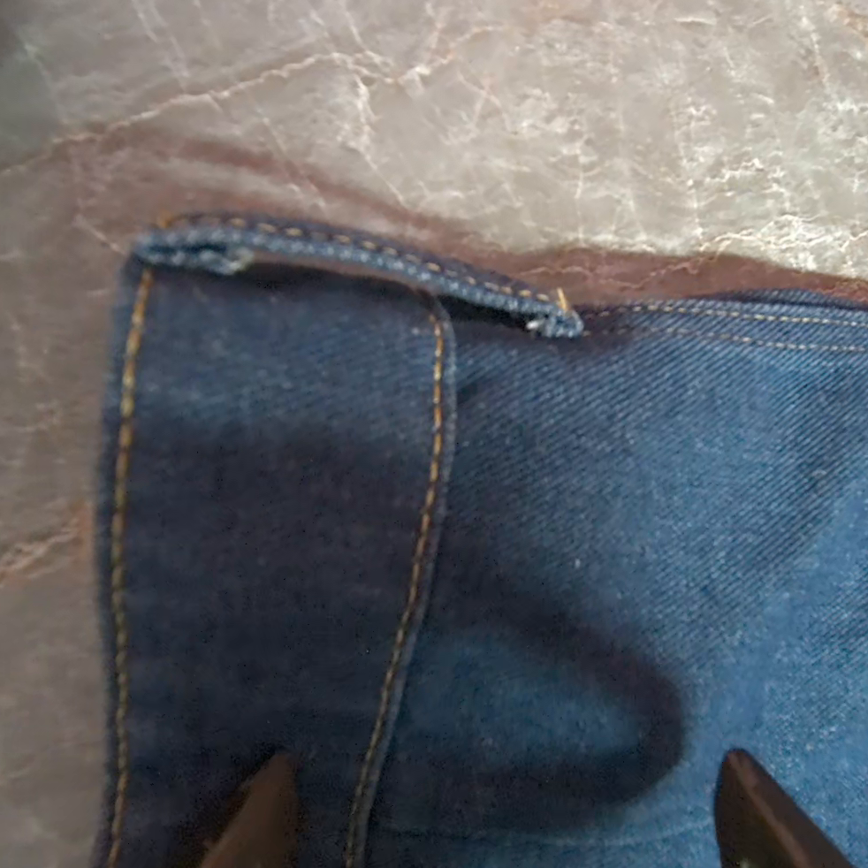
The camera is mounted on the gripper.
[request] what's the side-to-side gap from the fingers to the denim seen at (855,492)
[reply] 8.4 centimeters to the right
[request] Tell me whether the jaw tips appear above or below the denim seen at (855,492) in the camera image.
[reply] below
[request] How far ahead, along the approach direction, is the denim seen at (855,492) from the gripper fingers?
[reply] ~5.8 centimeters
